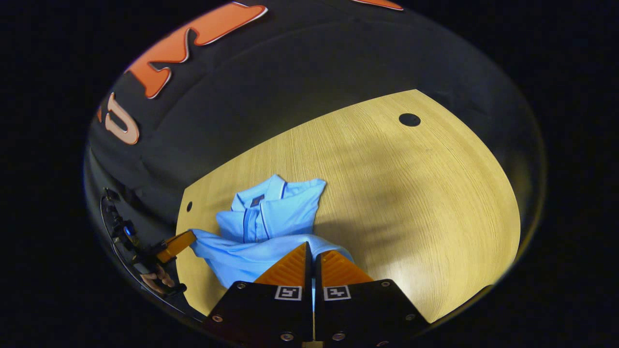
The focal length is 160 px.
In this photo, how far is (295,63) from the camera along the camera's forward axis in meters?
0.232

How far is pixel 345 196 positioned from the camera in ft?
0.824

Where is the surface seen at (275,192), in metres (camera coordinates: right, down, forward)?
(-0.069, 0.033, 0.304)

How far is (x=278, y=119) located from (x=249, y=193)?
0.231 metres

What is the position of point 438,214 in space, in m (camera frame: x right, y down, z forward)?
(0.188, 0.061, 0.165)

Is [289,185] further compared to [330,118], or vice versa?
[330,118]

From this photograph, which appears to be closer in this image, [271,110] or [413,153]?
[413,153]

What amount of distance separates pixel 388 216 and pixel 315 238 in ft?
0.416

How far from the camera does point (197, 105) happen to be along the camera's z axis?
0.262 meters

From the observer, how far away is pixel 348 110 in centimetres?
37.3

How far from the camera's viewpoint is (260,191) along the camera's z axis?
0.342 m

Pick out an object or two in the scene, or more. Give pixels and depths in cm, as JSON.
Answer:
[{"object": "wooden table", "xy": [411, 193], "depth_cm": 20.4}]

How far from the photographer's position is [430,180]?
0.198 m

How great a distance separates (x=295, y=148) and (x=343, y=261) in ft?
1.052

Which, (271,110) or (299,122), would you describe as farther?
(299,122)

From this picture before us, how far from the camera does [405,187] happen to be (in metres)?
0.213

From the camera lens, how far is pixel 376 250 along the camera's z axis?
0.601 feet

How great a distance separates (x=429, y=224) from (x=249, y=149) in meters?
0.510
